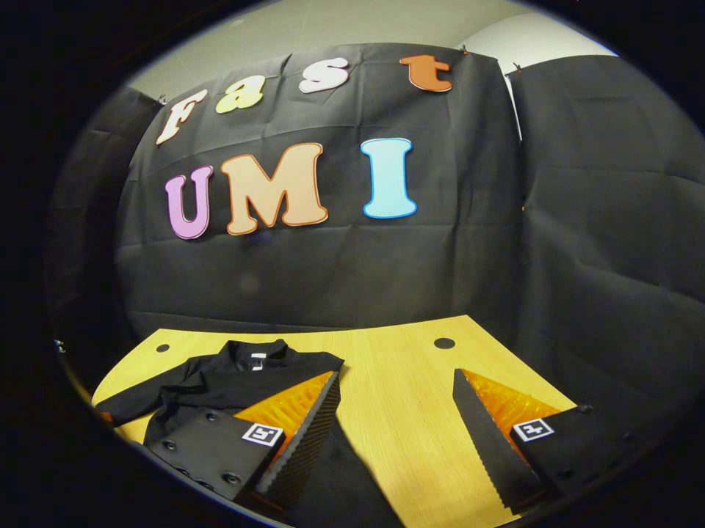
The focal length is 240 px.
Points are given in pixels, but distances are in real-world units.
(1) How far from point <366, 226> is point <427, 384>? A rough figure will do. Say it as you would aloud.
Solution: Fifty-two centimetres
(2) Please estimate how far point <568, 229> lies from point <353, 254>. A rough figure will do. Say it as you would aloud.
Solution: Seventy-one centimetres
(3) Point <366, 226> — depth? A rough figure will do. Say it as you would aloud.
Solution: Seventy-one centimetres
